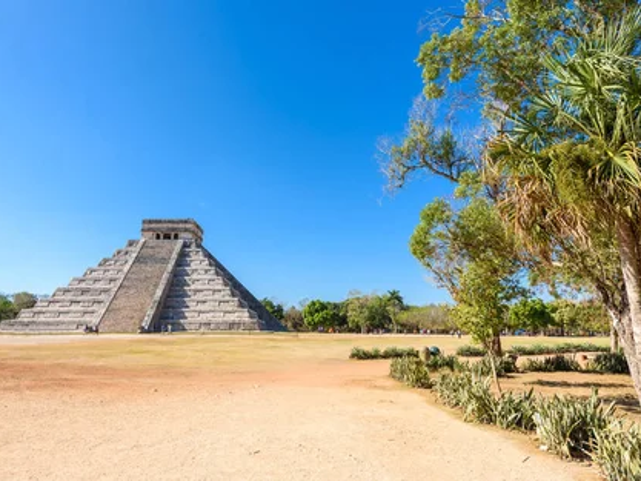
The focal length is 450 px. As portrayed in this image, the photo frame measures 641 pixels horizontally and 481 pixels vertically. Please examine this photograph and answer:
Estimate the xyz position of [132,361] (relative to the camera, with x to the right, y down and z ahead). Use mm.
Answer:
(-7760, 5019, 17811)

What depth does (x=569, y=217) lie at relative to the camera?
6898 millimetres

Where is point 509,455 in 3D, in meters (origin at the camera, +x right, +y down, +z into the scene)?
(2.62, 3.03, 6.66)

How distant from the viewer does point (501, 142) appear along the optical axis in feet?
22.9

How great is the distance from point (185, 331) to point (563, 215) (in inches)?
1567

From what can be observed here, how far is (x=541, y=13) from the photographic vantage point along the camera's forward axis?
799 centimetres

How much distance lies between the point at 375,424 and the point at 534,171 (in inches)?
196

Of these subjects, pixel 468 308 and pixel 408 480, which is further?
pixel 468 308

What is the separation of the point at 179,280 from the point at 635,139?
1924 inches

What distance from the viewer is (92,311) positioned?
4354 cm

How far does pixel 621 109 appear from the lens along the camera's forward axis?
19.6ft

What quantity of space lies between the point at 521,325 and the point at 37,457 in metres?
69.8

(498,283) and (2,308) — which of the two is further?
(2,308)

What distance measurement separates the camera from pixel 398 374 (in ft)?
48.4

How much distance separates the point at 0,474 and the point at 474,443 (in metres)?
6.52

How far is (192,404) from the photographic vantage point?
31.0 ft

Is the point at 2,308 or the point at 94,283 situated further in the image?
the point at 2,308

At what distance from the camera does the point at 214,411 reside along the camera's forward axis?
29.2 feet

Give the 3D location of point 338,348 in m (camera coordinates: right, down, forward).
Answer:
(1.13, 7.34, 30.94)

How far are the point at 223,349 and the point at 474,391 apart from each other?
18.5 meters

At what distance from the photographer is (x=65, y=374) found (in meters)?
13.6

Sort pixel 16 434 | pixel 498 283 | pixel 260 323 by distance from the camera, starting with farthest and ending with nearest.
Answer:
1. pixel 260 323
2. pixel 498 283
3. pixel 16 434

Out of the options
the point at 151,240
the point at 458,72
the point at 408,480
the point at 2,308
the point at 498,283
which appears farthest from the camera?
the point at 2,308
